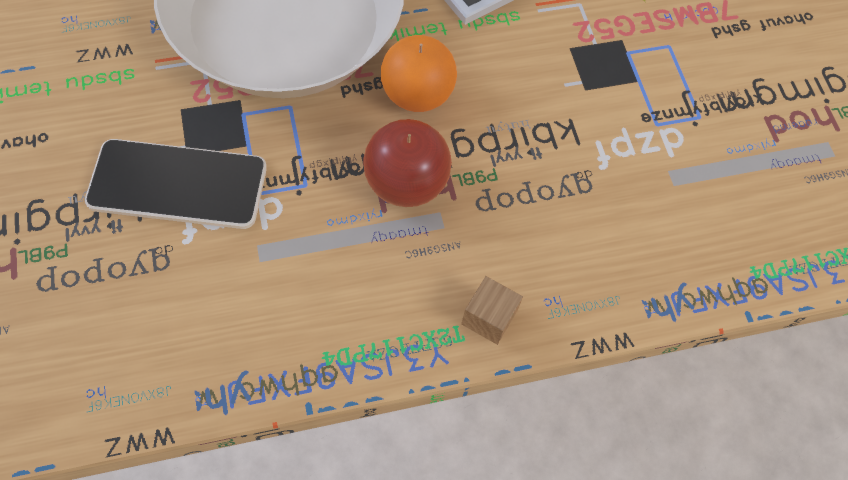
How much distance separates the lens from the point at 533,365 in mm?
739

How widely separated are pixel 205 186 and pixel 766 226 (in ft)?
1.69

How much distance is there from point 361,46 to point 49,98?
30.2 centimetres

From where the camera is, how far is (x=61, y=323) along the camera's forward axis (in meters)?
0.73

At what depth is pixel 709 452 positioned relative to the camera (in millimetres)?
1591

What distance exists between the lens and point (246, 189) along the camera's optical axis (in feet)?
2.59

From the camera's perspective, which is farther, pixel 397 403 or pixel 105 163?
pixel 105 163

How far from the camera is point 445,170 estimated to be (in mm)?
759

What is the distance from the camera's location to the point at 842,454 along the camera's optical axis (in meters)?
1.60

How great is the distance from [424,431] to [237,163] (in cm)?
90.2

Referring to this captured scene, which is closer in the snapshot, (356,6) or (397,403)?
(397,403)

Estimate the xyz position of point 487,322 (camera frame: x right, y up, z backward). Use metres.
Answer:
(0.052, -0.068, -0.716)

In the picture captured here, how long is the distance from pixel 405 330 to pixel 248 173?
205 mm

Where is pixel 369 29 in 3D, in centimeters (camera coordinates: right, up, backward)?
(-5.5, 21.2, -88.0)

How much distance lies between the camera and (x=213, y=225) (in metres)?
0.78

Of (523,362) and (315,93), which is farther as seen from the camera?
(315,93)

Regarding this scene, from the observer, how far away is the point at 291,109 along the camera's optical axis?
0.84 m
